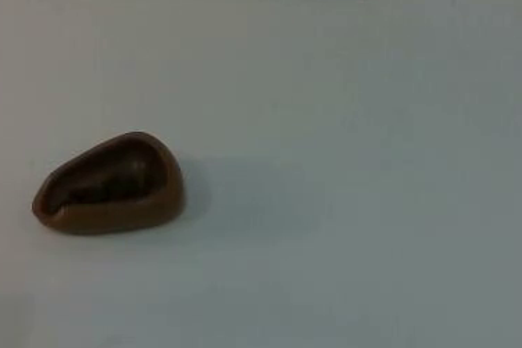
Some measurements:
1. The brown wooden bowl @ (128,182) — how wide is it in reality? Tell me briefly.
The true width of the brown wooden bowl @ (128,182) is 2.2 in.
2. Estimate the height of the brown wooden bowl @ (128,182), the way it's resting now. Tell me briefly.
The brown wooden bowl @ (128,182) rises 1.7 in from the table.
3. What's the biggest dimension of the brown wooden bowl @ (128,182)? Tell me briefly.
Measured end to end, the brown wooden bowl @ (128,182) is approximately 3.7 in.
